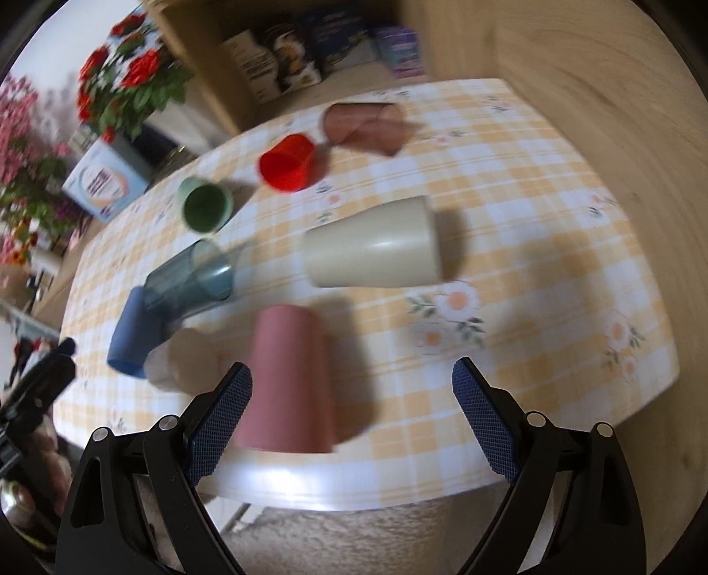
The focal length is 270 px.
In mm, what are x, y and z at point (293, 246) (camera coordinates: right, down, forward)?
(-61, -51, 292)

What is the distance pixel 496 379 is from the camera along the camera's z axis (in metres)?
0.186

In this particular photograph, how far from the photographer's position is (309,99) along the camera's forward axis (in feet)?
1.674

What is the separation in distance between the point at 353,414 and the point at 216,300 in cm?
17.9

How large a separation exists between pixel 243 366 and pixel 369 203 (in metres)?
0.236

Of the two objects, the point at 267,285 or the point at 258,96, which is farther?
the point at 258,96

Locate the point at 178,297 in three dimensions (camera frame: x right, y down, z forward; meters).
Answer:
(-0.179, 0.004, 0.247)

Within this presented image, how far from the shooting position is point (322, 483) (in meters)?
0.185

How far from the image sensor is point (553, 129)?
276 millimetres

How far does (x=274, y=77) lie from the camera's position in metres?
0.509

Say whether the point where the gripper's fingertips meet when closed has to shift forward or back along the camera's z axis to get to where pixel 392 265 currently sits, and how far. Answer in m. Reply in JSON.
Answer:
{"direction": "forward", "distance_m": 0.065}

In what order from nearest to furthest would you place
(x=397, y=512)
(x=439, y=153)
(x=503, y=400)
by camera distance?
1. (x=503, y=400)
2. (x=397, y=512)
3. (x=439, y=153)

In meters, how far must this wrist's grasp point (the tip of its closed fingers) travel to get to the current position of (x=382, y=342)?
0.098

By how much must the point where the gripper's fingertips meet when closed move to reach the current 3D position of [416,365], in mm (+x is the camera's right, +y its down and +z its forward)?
(52, 20, 80)

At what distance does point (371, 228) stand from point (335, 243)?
3.1 centimetres

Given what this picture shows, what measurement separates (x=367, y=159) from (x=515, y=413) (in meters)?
0.331

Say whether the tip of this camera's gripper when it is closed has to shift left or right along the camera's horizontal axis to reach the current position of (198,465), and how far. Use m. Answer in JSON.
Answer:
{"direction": "left", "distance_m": 0.048}

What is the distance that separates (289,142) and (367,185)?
0.371 ft

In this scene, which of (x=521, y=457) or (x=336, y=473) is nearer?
(x=521, y=457)

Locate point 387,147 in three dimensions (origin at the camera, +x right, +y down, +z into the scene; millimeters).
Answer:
(47, -179, 301)

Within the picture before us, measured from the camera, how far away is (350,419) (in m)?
0.204

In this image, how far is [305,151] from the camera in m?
0.307

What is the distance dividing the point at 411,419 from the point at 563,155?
385 millimetres

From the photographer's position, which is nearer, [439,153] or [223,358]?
[223,358]

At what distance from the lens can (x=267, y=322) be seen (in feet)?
0.653

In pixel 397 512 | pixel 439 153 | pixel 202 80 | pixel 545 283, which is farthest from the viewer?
pixel 202 80

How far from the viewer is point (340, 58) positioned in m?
0.533
